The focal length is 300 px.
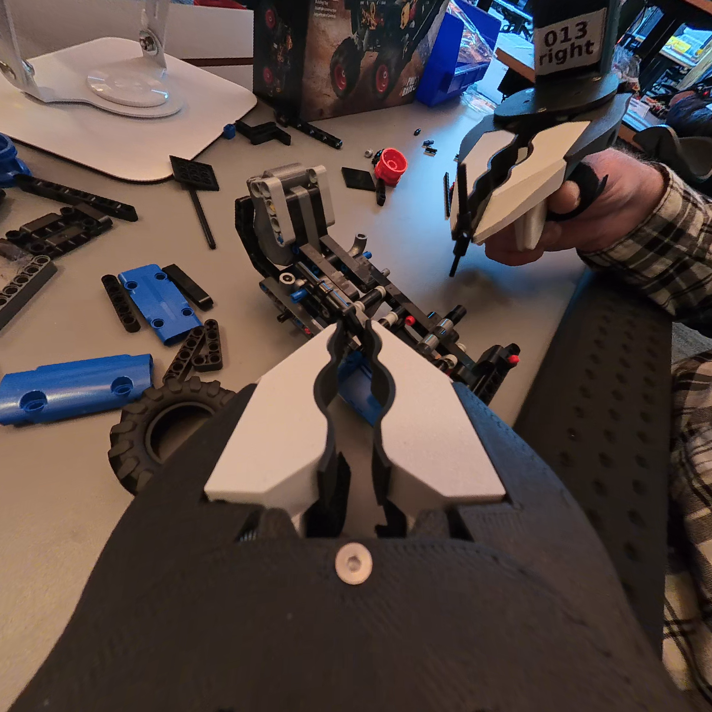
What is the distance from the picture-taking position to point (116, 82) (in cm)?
27.2

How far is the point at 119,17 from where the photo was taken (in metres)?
0.366

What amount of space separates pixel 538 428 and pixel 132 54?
0.528 meters

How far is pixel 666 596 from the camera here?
17.4cm

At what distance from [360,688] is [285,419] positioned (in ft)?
0.176

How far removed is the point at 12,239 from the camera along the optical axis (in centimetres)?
17.2

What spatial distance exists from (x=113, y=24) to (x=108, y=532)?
54.7 centimetres

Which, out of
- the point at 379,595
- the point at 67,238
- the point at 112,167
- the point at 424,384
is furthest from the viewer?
the point at 112,167

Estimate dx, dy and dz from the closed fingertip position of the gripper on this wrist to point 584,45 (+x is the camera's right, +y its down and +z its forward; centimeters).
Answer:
(14.9, -18.7, 4.3)

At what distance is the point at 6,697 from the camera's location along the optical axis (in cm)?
9.7

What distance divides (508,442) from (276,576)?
0.195 ft

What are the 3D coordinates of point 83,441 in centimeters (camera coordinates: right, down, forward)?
(-12.6, 4.0, 13.8)

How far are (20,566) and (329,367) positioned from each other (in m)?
0.140

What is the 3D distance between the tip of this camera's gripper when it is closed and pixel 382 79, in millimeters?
439

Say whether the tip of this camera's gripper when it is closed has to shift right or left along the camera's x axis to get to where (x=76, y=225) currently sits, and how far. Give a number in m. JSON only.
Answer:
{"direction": "left", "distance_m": 0.178}

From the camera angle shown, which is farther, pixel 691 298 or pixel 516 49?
pixel 516 49

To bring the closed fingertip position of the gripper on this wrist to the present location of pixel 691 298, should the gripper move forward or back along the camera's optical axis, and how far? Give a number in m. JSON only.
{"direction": "forward", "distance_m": 0.142}

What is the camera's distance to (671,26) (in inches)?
70.09

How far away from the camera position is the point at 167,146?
0.259 metres

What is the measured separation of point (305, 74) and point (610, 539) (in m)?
0.464

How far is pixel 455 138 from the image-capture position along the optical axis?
466mm

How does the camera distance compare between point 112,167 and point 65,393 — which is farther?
point 112,167

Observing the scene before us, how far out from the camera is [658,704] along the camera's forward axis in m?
0.039

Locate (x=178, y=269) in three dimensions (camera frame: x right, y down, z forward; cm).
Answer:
(-11.4, -5.6, 19.3)

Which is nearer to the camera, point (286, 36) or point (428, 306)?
point (428, 306)

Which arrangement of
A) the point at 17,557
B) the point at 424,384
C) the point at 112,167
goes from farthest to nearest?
the point at 112,167
the point at 17,557
the point at 424,384

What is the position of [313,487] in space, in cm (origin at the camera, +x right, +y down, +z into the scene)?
(-1.0, 3.1, 7.0)
